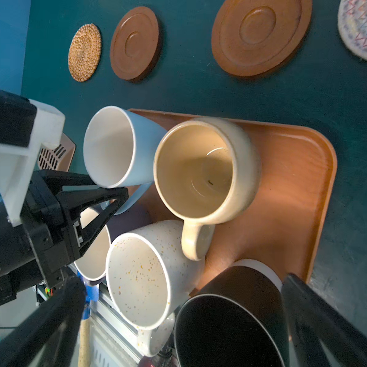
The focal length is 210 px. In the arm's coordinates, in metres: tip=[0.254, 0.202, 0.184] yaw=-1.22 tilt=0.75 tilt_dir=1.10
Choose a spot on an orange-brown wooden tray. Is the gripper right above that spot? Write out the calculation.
Orange-brown wooden tray: at (296, 191)
Going straight down, the gripper lands at: (254, 223)
Error right in the image ≈ 0.043 m
Error up in the image ≈ 0.035 m
Image right, in the arm's axes = (cos(yaw), sin(yaw)) = (cos(-1.22), sin(-1.22)) = (0.344, -0.939)
Image up, in the arm's axes = (-sin(yaw), cos(yaw)) = (0.939, 0.344)
Move = error right × image right + error up × image up = 0.043 × (0.344, -0.939) + 0.035 × (0.939, 0.344) = (0.048, -0.028) m
New position = tip + move = (0.254, 0.202) + (0.048, -0.028) = (0.302, 0.174) m
Distance to move = √(0.048² + (-0.028)²) = 0.056 m
Lined up (within 0.02 m)? 0.056 ≥ 0.02, so no
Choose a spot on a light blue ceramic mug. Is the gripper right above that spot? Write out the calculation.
Light blue ceramic mug: at (118, 146)
Going straight down, the gripper lands at: (254, 223)
Error right in the image ≈ -0.147 m
Error up in the image ≈ 0.088 m
Image right, in the arm's axes = (cos(yaw), sin(yaw)) = (cos(-1.22), sin(-1.22)) = (0.344, -0.939)
Image up, in the arm's axes = (-sin(yaw), cos(yaw)) = (0.939, 0.344)
Move = error right × image right + error up × image up = -0.147 × (0.344, -0.939) + 0.088 × (0.939, 0.344) = (0.032, 0.168) m
New position = tip + move = (0.254, 0.202) + (0.032, 0.168) = (0.286, 0.370) m
Distance to move = √(0.032² + 0.168²) = 0.171 m
Lined up (within 0.02 m)? 0.171 ≥ 0.02, so no
